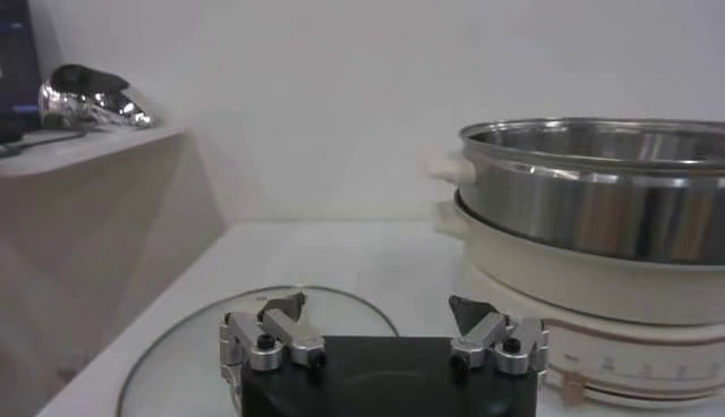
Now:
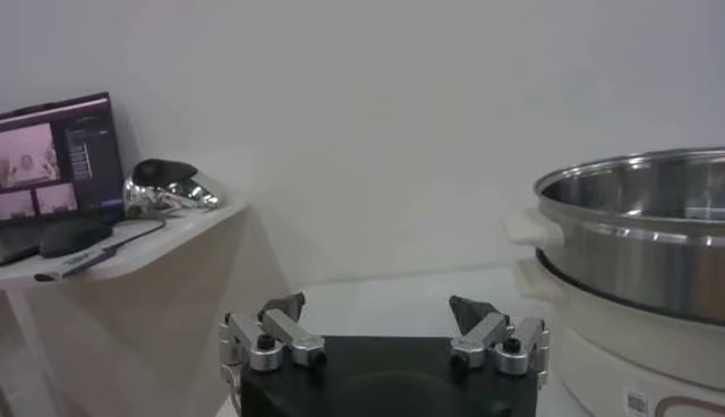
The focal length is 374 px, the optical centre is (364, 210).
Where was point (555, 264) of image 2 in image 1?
[468, 204]
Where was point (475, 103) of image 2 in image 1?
[428, 55]
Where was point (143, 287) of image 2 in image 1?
[62, 207]
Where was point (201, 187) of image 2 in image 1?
[133, 104]
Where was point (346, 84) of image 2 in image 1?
[300, 14]
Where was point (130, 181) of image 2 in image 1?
[48, 87]
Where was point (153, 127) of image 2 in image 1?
[80, 30]
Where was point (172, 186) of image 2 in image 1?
[99, 97]
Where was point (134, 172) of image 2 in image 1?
[52, 77]
